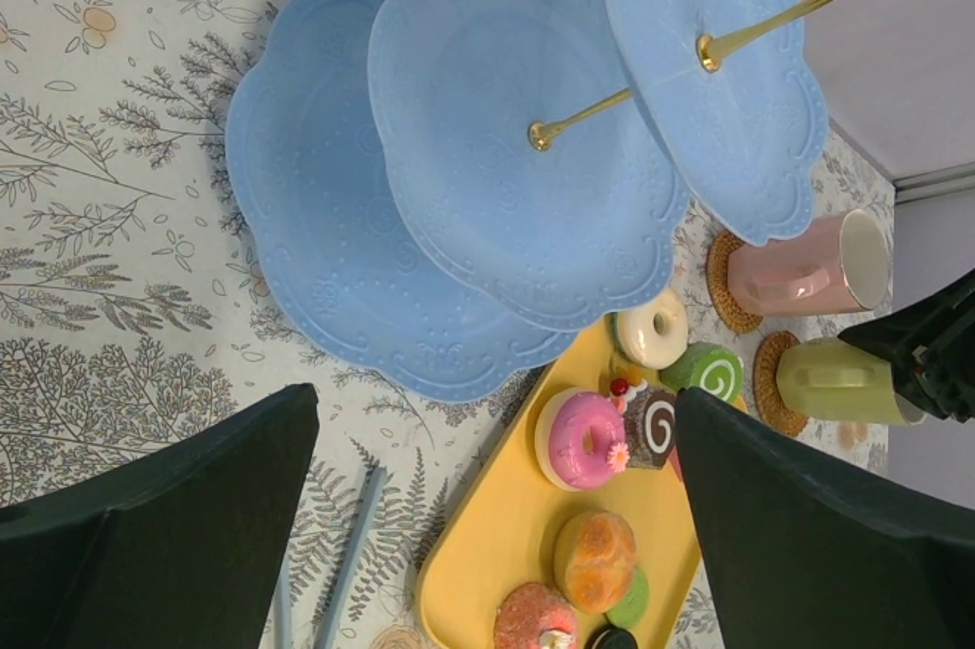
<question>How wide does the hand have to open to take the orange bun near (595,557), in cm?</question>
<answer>5 centimetres</answer>
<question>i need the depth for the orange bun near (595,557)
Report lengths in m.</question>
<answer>0.41 metres</answer>
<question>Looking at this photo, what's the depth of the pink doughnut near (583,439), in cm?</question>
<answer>42 centimetres</answer>
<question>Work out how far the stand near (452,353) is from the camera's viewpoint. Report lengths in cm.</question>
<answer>39 centimetres</answer>
